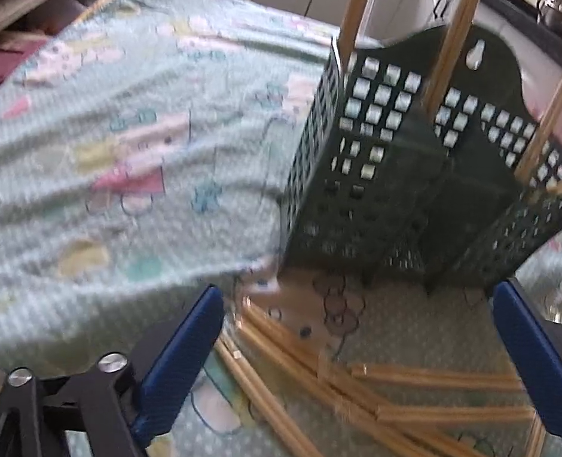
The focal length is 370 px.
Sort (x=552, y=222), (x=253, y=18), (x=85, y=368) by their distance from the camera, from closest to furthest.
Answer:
(x=85, y=368) → (x=552, y=222) → (x=253, y=18)

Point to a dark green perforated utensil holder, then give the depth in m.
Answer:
(414, 177), 0.169 m

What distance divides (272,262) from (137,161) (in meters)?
0.12

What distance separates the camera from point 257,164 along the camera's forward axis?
278 millimetres

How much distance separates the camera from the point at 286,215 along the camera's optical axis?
9.37 inches

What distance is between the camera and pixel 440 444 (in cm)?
16.6

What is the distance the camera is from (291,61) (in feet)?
1.34

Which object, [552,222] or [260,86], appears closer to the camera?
[552,222]

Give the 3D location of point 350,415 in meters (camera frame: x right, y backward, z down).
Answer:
(0.031, -0.172, 0.098)

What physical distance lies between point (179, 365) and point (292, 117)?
281 mm

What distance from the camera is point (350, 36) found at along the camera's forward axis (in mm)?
179

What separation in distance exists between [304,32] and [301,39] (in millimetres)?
36

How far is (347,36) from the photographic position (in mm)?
179

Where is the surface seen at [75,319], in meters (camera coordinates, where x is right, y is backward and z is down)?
(-0.104, -0.159, 0.046)

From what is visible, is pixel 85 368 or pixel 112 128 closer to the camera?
pixel 85 368

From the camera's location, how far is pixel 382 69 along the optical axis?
19.5 centimetres

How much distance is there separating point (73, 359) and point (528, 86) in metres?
0.96

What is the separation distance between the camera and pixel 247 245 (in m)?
0.23
